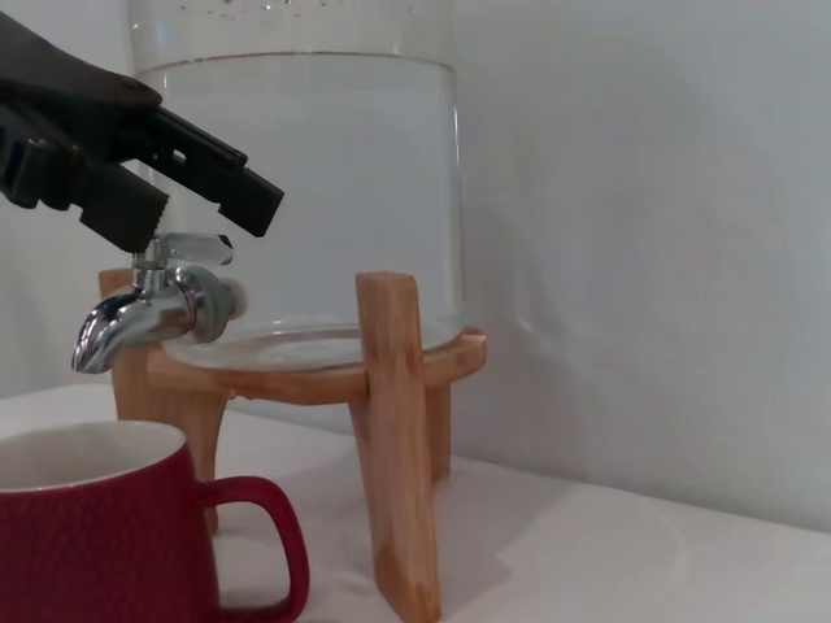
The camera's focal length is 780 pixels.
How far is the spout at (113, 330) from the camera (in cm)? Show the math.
Physical size ≈ 4.7 cm
Edge pixels: (74, 350), (185, 297)
Apparent size = √((185 − 74)² + (350 − 297)²) = 123 px
Depth = focal length × physical size / apparent size = 780 × 4.7 / 123 = 29.8 cm
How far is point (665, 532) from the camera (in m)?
0.417
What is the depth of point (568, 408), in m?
0.489
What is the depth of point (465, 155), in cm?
49.5
